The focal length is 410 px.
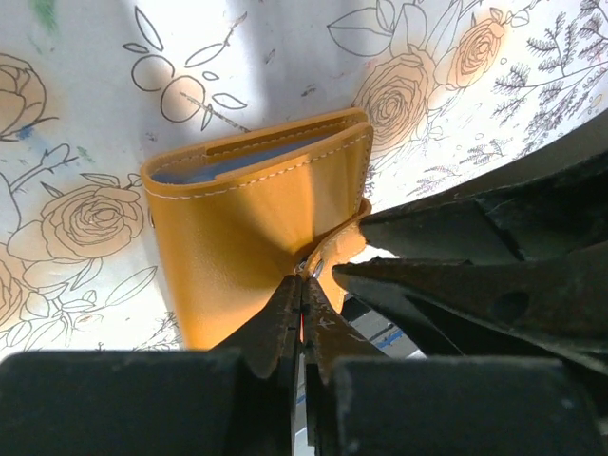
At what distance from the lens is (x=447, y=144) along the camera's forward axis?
185 mm

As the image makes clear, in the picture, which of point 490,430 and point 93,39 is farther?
point 93,39

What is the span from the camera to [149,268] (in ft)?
0.445

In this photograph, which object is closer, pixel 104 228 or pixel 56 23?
pixel 56 23

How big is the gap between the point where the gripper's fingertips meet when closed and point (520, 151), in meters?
0.161

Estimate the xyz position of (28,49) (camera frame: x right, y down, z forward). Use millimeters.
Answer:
(-55, -36, 82)

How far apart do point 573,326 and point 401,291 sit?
54mm

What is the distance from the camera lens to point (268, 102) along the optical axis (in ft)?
0.393

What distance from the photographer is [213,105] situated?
11.1 centimetres

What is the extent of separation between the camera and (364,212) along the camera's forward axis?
16.1 cm

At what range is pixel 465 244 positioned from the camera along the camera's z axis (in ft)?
0.424

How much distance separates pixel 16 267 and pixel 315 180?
0.088m

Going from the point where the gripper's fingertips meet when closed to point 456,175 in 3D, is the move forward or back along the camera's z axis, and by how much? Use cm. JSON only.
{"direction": "forward", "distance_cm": 5.8}

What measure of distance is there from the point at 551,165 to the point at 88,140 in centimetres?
11.3

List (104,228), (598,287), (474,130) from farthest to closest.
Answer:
(474,130), (104,228), (598,287)

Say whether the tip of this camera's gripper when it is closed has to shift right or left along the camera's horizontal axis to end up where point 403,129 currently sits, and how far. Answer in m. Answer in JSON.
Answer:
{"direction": "right", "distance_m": 0.041}

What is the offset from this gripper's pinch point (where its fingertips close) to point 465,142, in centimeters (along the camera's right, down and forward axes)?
(7.8, -6.1, 4.3)

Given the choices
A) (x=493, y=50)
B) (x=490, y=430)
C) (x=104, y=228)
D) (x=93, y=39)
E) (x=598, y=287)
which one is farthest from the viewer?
(x=493, y=50)

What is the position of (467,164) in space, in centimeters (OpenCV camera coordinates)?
(8.3, -3.2, 20.7)

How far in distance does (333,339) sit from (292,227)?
2.21 inches

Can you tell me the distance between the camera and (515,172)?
110mm

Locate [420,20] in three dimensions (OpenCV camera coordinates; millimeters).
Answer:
(37, -67, 131)

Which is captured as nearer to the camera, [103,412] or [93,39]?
[103,412]

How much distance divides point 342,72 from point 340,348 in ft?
0.283

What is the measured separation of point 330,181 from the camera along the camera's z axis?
0.443ft

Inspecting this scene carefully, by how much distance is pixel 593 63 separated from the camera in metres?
0.211

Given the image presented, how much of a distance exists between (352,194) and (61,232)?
0.092m
